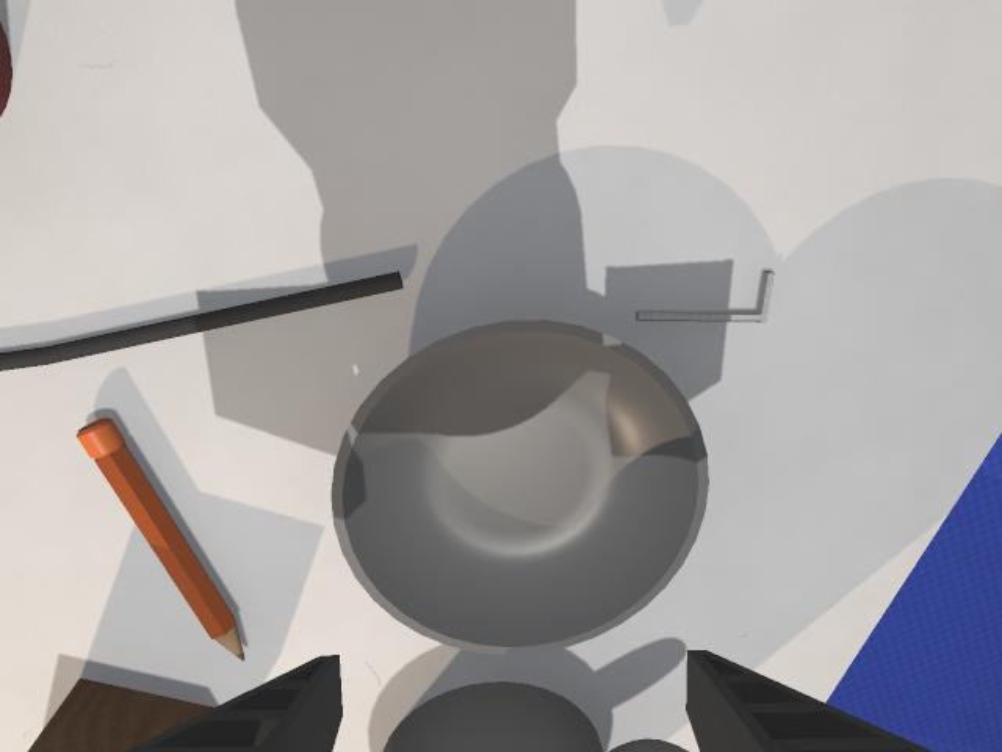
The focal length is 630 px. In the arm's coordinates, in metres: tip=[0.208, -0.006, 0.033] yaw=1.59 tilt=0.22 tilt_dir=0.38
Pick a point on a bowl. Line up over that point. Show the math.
Bowl: pixel (520, 488)
Where the gripper would land: (491, 501)
Gap right in the picture ≈ 0.009 m
Gap up in the picture ≈ 0.004 m
Picture right, in the arm's axes = (cos(yaw), sin(yaw)) = (cos(1.59), sin(1.59)) = (-0.019, 1.000)
Picture up, in the arm's axes = (-sin(yaw), cos(yaw)) = (-1.000, -0.019)
Move = gap right * picture right + gap up * picture up = 0.009 * (-0.019, 1.000) + 0.004 * (-1.000, -0.019) = (-0.004, 0.009) m
New position = tip + move = (0.208, -0.006) + (-0.004, 0.009) = (0.204, 0.003) m
Distance to move = sqrt((-0.004)^2 + 0.009^2) = 0.010 m
Lined up before moving (within 0.02 m)? 0.010 < 0.02, so yes
